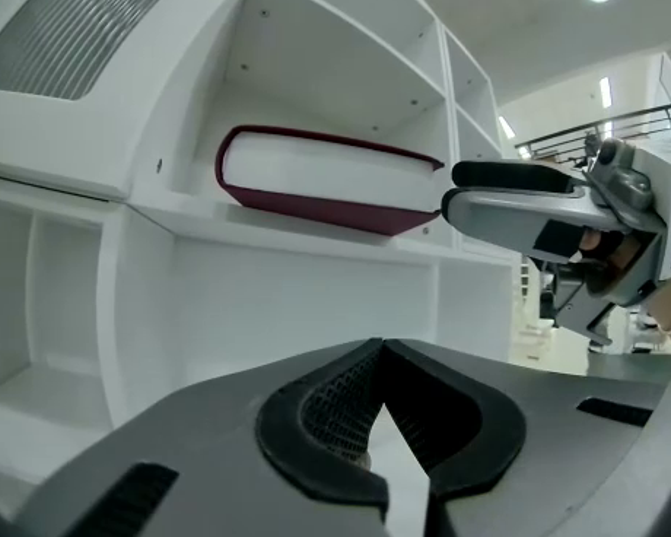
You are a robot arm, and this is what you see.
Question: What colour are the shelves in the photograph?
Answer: The shelves are white.

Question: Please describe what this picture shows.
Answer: The picture shows a thick book with a dark red cover lying on a white shelf, with a grey and black gripper in the foreground and another robotic gripper reaching towards the book from the right.

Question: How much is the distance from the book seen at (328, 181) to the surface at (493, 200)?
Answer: ~10.0 centimetres

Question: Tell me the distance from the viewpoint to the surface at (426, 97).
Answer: ~32.2 centimetres

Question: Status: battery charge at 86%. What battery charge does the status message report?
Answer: 86%.

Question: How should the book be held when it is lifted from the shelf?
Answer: Firmly, with both covers held closed.

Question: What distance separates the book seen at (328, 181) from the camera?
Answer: ~13.7 centimetres

